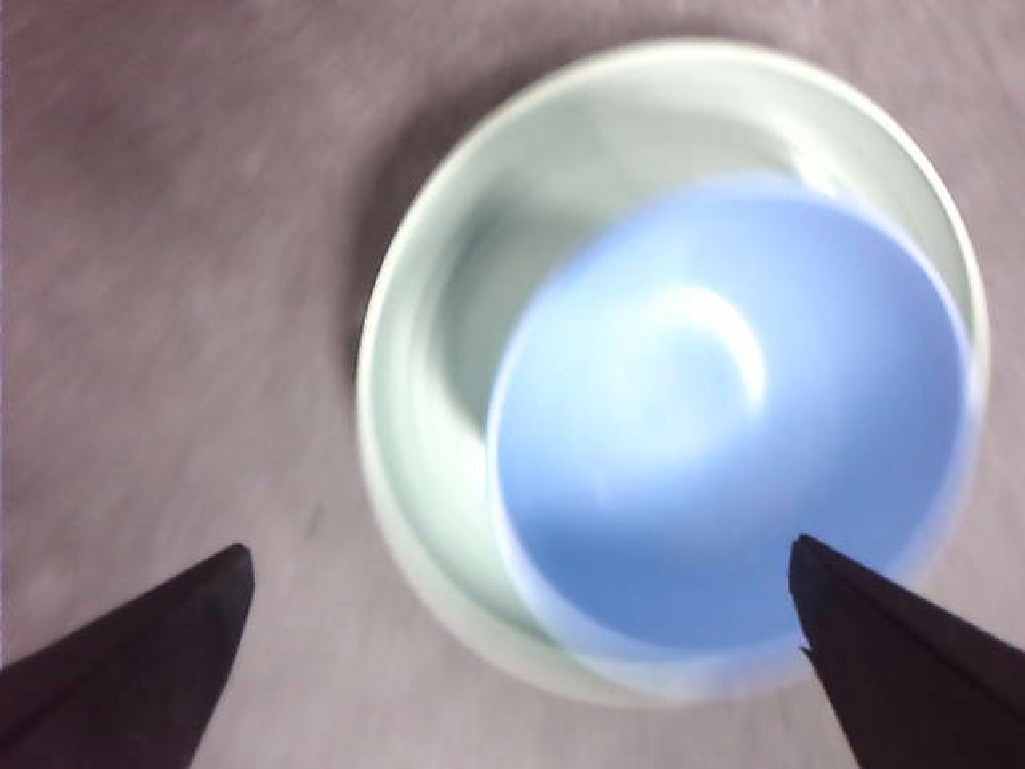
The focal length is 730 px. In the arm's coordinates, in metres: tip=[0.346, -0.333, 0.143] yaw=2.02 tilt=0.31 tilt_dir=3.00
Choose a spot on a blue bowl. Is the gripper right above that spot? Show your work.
Blue bowl: pixel (739, 377)
Spot straight below the gripper: (484, 477)
Error right in the picture: about 0.091 m
Error up in the picture: about 0.021 m
Picture right, in the arm's axes = (cos(yaw), sin(yaw)) = (cos(2.02), sin(2.02)) = (-0.434, 0.901)
Picture up, in the arm's axes = (-sin(yaw), cos(yaw)) = (-0.901, -0.434)
Move = error right * picture right + error up * picture up = 0.091 * (-0.434, 0.901) + 0.021 * (-0.901, -0.434) = (-0.058, 0.073) m
New position = tip + move = (0.346, -0.333) + (-0.058, 0.073) = (0.288, -0.260) m
Distance to move = sqrt((-0.058)^2 + 0.073^2) = 0.093 m
Lined up (within 0.02 m)? 0.093 >= 0.02, so no
